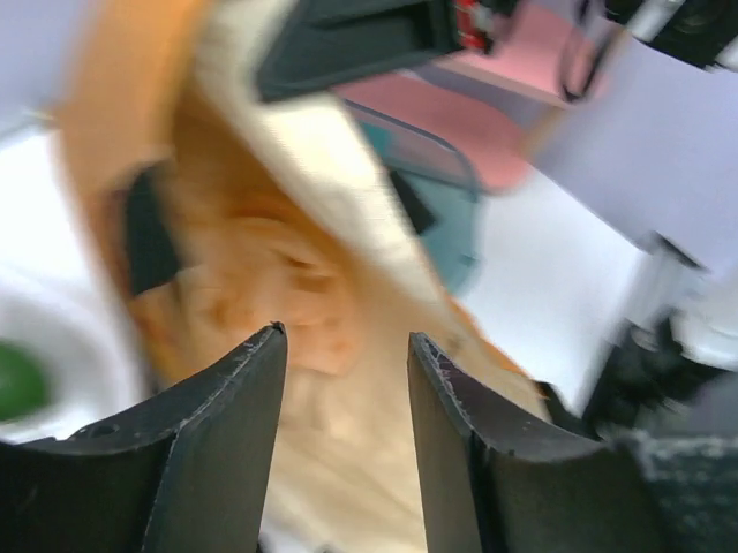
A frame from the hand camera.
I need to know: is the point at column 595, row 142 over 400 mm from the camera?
yes

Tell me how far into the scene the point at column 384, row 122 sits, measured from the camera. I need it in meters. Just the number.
0.638

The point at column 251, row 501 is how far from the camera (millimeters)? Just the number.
109

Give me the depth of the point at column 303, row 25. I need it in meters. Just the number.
0.187

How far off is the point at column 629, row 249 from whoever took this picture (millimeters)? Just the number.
797

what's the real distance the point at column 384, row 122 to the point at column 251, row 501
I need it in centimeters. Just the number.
58.5

